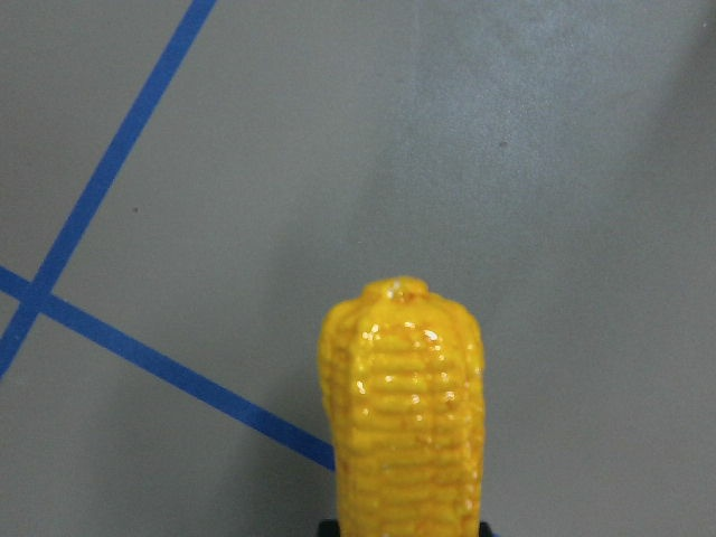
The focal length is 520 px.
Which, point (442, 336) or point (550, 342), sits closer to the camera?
point (442, 336)

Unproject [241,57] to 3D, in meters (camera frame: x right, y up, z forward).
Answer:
(-0.055, 0.098, 0.241)

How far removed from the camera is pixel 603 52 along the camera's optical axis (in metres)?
0.243

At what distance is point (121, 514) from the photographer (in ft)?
0.767

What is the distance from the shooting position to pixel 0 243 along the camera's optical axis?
0.237 m

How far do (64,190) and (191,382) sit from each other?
10.7cm

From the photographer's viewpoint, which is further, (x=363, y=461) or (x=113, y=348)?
(x=113, y=348)

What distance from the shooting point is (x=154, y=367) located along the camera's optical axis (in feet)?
0.774

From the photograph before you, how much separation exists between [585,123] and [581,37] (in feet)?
0.135

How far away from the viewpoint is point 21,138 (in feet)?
0.786

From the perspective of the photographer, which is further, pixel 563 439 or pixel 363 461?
pixel 563 439

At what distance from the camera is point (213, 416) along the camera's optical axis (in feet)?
0.773

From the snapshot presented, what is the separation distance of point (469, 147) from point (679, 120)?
100 mm

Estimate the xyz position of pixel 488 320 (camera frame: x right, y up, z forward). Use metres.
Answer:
(0.060, -0.025, 0.237)

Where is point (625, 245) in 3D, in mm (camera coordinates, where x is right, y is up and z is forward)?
(124, 10, 239)

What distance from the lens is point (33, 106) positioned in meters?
0.240

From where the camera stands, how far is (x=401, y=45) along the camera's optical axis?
24.2cm

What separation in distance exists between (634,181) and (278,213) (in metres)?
0.167

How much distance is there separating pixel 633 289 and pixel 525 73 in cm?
11.3

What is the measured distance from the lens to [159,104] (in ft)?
0.789

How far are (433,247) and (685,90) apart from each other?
0.462ft
